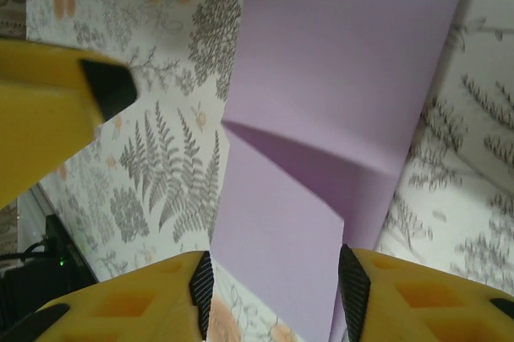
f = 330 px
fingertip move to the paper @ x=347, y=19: Right: 3.0cm, up: 5.9cm, forward: 7.7cm.
